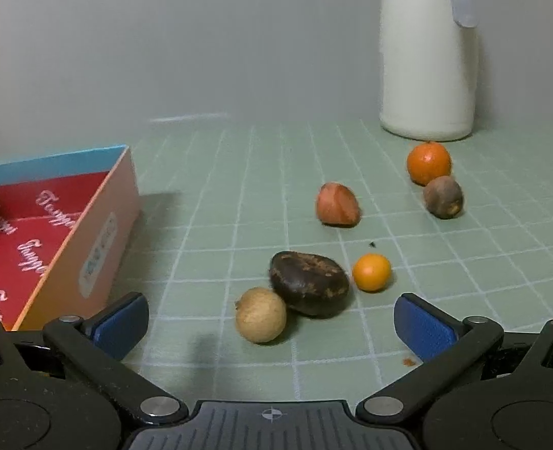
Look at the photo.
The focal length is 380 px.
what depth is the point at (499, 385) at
6.2 cm
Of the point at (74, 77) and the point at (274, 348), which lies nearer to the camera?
the point at (274, 348)
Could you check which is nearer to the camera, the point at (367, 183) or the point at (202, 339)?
the point at (202, 339)
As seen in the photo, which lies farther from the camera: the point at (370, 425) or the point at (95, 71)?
the point at (95, 71)
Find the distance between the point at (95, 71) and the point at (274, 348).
52.9 cm
